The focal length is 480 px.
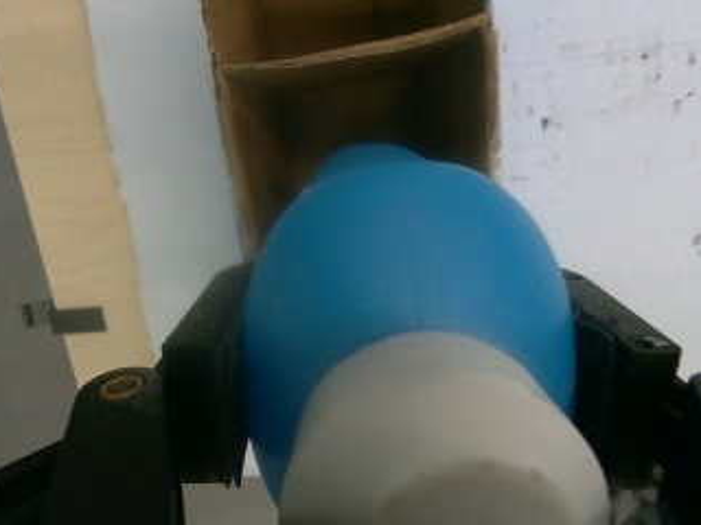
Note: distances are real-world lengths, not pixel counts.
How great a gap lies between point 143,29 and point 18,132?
4.90 inches

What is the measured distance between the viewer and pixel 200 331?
79 mm

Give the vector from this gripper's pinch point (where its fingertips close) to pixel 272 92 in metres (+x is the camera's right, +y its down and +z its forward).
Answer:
(-0.052, -0.102, 0.151)

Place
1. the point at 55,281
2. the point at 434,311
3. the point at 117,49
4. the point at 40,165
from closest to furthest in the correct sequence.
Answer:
the point at 434,311 < the point at 117,49 < the point at 40,165 < the point at 55,281

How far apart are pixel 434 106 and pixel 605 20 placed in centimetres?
14.8

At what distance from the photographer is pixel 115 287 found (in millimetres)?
374

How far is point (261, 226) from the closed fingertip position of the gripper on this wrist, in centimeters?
10.0

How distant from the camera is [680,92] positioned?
1.063 feet

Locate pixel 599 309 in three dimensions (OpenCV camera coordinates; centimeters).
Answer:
(4.6, 0.9, 8.9)

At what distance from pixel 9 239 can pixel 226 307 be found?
1150 millimetres

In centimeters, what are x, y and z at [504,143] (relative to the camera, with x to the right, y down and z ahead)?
(10.7, -8.3, 33.2)

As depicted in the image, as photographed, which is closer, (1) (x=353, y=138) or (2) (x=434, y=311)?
(2) (x=434, y=311)

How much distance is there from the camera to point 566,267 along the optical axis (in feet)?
1.16

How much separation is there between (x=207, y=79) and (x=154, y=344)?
208 millimetres

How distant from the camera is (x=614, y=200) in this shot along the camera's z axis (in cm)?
34.1

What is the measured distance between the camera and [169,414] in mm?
70

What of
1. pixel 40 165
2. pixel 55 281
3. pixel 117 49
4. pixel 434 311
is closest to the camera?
pixel 434 311

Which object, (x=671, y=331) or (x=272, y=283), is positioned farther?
(x=671, y=331)

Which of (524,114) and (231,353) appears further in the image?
(524,114)

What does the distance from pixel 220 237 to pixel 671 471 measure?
1.058ft

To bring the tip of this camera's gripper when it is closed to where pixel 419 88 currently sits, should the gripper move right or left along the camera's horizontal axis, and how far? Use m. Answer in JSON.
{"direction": "right", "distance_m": 0.037}

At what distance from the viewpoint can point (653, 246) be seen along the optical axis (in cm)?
34.9

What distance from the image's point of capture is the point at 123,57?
327mm

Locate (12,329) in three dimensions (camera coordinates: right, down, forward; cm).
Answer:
(-75.8, 15.0, 104.9)

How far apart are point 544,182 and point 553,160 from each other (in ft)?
0.05

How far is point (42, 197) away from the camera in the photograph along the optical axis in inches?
14.13

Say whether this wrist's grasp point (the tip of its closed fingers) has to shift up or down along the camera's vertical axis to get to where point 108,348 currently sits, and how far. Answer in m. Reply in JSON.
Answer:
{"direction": "down", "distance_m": 0.064}
